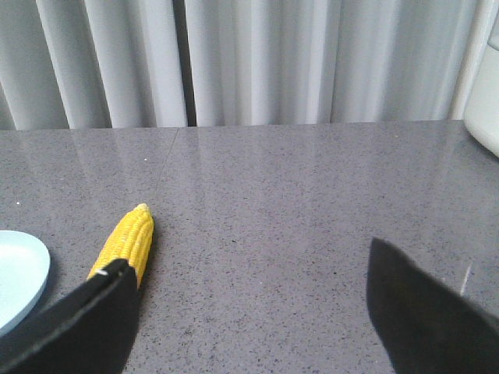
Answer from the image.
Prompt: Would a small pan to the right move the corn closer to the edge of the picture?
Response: yes

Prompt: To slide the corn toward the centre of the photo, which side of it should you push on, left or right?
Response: left

